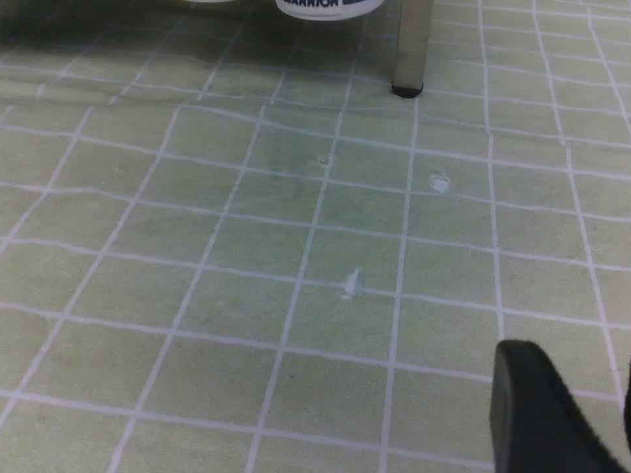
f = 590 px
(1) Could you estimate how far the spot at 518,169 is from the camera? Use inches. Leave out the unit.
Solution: 13.8
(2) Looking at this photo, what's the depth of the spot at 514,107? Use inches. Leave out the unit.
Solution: 15.7
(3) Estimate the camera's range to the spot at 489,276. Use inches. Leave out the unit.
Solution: 11.3
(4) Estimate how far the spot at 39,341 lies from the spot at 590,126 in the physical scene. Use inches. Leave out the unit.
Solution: 13.4
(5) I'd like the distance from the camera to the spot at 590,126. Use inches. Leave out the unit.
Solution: 15.1
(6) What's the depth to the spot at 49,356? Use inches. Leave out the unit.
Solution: 9.8
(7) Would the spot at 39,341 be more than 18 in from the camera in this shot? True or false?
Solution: false
